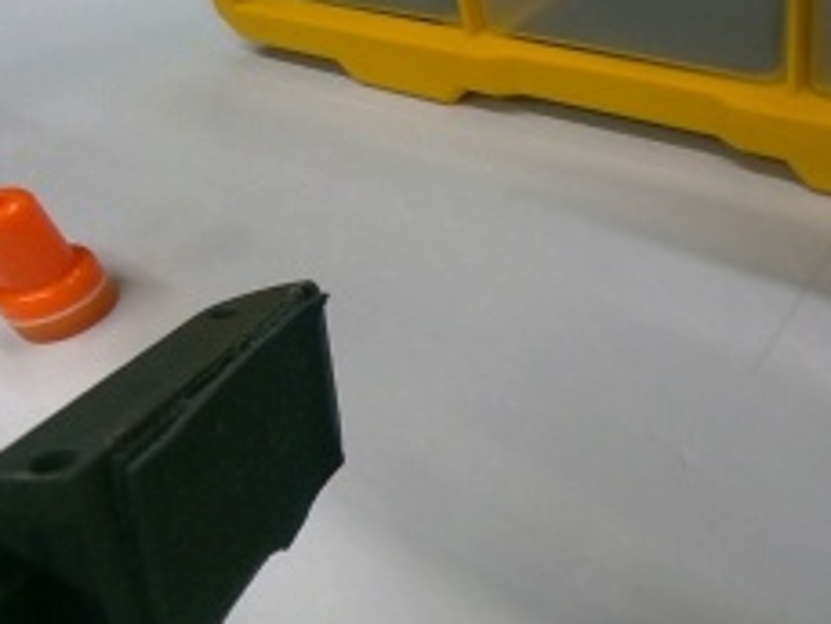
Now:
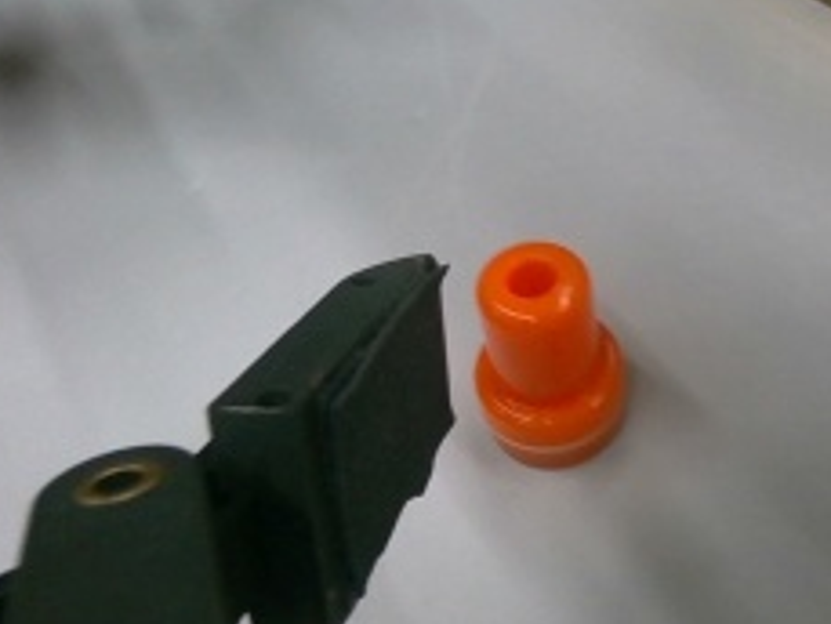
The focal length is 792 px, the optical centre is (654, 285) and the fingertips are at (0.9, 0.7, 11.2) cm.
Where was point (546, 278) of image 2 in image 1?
[3, 200]
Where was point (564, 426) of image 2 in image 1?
[47, 303]
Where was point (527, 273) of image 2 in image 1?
out of view
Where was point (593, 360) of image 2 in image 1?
[68, 260]
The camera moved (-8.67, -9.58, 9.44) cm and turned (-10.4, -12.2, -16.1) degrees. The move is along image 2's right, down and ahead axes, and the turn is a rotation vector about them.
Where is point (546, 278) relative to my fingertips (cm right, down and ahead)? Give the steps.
In image 1: (3, 200)
Lens distortion: small
Without the rotation = (3, 200) rotated by (10.4, 12.2, 16.1) degrees = (282, -71)
Parallax in y = -71 - 278 = -349 px
Pixels from centre = -71 - 285 = -356 px
Depth = (focal length * move down - pixels from centre * move ahead) / parallax = (792 * (-9.58) - (-356) * 9.44) / (-349) = (-7587.36 - (-3360.64)) / (-349) = -4226.72 / (-349) = 12.1 cm
Right of the camera = (x - centre x) * depth / focal length = (546 - 654) * 12.1 / 792 = -1.6 cm
Down from the camera = (y - centre y) * depth / focal length = (278 - 285) * 12.1 / 792 = -0.1 cm
From the fingertips = (right, down, depth) - fingertips = (-1.6, -0.1, 12.1) - (0.9, 0.7, 11.2) = (-2.5, -0.8, 0.9) cm
If I closed now, would that point be between the fingertips? maybe
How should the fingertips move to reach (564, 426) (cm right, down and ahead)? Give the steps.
In image 1: (47, 303)
Lens distortion: small
Without the rotation = (47, 303) rotated by (10.4, 12.2, 16.1) degrees = (301, 34)
Parallax in y = 34 - 426 = -392 px
Pixels from centre = 34 - 285 = -251 px
Depth = (focal length * move down - pixels from centre * move ahead) / parallax = (792 * (-9.58) - (-251) * 9.44) / (-392) = (-7587.36 - (-2369.44)) / (-392) = -5217.92 / (-392) = 13.3 cm
Right of the camera = (x - centre x) * depth / focal length = (564 - 654) * 13.3 / 792 = -1.5 cm
Down from the camera = (y - centre y) * depth / focal length = (426 - 285) * 13.3 / 792 = 2.4 cm
From the fingertips = (right, down, depth) - fingertips = (-1.5, 2.4, 13.3) - (0.9, 0.7, 11.2) = (-2.4, 1.7, 2.1) cm
If I closed now, would that point be between the fingertips? no
